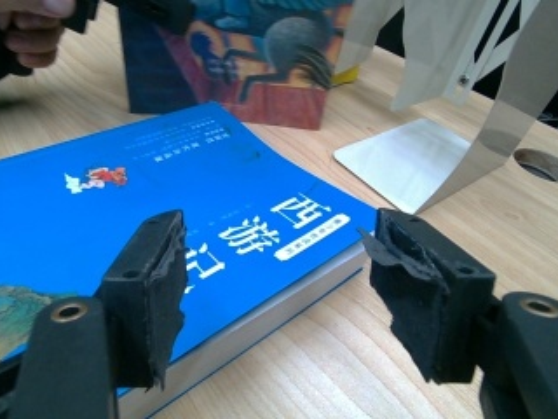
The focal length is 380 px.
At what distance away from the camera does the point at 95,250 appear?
0.573 feet

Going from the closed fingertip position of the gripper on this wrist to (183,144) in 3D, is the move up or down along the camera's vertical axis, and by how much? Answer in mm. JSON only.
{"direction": "up", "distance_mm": 50}

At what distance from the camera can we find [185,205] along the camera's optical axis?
8.07 inches

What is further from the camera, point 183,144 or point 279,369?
point 183,144

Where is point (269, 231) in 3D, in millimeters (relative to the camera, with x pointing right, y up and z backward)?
(-5, -11, -192)

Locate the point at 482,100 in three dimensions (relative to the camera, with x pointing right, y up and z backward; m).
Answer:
(0.223, 0.121, -0.436)

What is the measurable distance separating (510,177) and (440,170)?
0.06m

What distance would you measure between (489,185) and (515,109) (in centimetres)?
7.4

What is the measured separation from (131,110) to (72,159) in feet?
0.37

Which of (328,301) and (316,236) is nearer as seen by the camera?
(316,236)

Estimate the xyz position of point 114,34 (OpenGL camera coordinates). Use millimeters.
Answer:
(-195, 208, -432)

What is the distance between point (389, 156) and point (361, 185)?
0.05 metres

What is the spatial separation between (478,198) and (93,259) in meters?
0.28

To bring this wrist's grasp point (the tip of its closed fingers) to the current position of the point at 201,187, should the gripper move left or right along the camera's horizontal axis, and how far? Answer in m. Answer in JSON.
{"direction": "left", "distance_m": 0.045}

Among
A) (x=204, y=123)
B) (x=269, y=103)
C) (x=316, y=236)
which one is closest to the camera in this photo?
(x=316, y=236)

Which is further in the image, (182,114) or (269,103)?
(269,103)

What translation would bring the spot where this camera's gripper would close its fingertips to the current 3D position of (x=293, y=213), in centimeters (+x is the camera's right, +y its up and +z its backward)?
(0.8, 0.4, -9.0)

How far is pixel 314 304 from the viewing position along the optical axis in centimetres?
21.1

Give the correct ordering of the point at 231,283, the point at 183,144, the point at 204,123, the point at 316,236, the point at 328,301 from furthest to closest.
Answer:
1. the point at 204,123
2. the point at 183,144
3. the point at 328,301
4. the point at 316,236
5. the point at 231,283

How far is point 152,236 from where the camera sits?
84 millimetres

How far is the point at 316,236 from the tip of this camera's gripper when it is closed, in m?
0.08

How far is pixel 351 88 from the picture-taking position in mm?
413

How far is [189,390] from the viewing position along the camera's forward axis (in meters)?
0.17

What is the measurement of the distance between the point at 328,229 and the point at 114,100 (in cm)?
24.6

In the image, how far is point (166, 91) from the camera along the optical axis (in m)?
0.31

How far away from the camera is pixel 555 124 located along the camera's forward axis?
1.77 metres

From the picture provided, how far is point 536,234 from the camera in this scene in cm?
28.2
